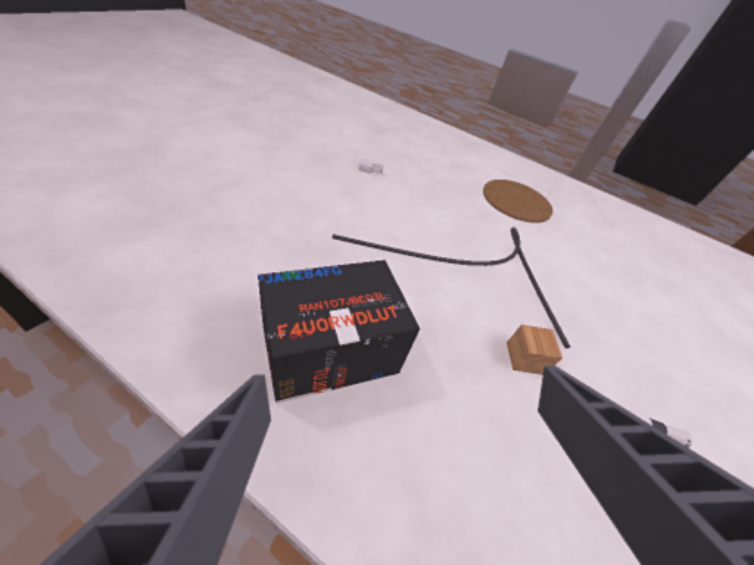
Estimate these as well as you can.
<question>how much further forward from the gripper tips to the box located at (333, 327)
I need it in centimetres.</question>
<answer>~10 cm</answer>
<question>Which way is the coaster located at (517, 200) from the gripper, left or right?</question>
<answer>right</answer>
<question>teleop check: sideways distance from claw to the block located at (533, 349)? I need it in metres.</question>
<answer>0.12 m right</answer>
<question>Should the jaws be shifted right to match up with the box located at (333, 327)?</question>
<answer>no</answer>
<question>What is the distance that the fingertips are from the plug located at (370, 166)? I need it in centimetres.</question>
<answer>~39 cm</answer>
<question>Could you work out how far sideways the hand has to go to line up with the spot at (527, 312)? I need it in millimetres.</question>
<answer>144 mm right</answer>
